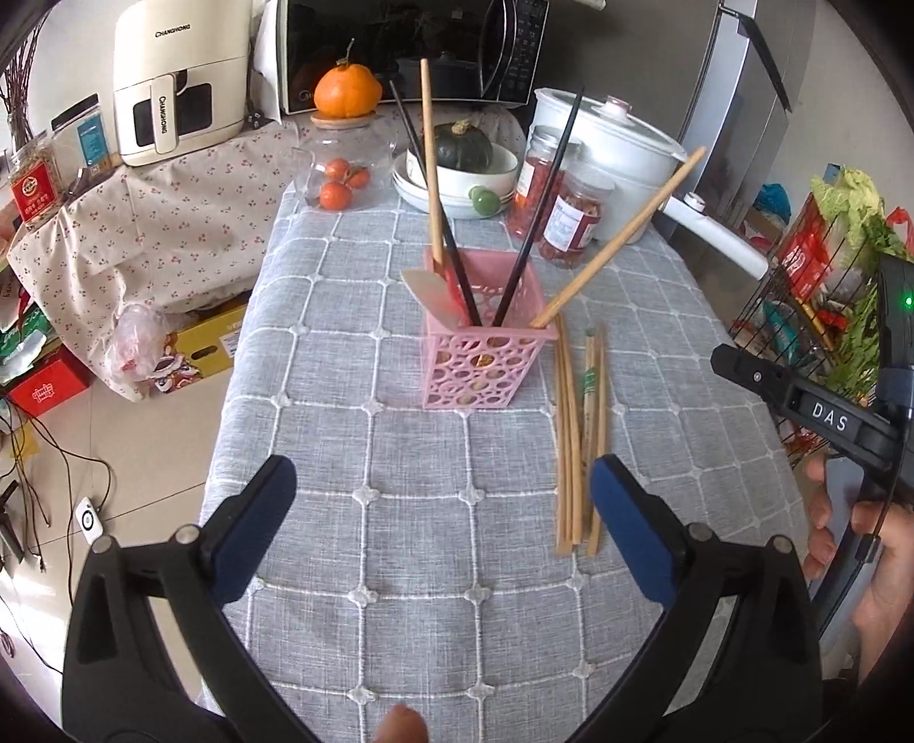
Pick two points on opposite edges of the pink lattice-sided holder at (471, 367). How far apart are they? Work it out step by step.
True span ~ 11.6 cm
Edge pixels: (490, 250), (490, 408)
Apparent span = 408 - 250 = 158 px
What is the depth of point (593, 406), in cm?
27.6
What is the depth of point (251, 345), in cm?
27.5
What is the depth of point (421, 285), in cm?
15.8
